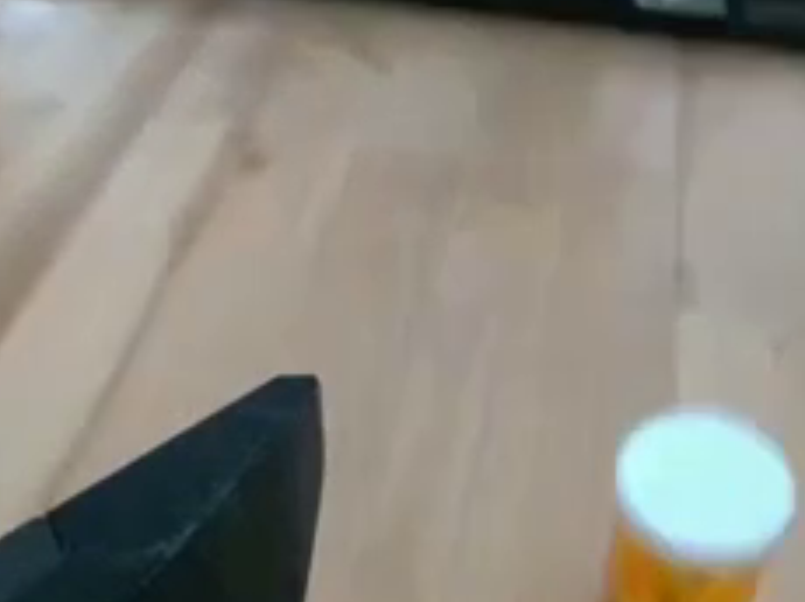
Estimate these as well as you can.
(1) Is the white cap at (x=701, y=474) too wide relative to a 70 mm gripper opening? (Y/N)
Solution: N
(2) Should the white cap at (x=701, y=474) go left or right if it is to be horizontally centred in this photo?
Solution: Left
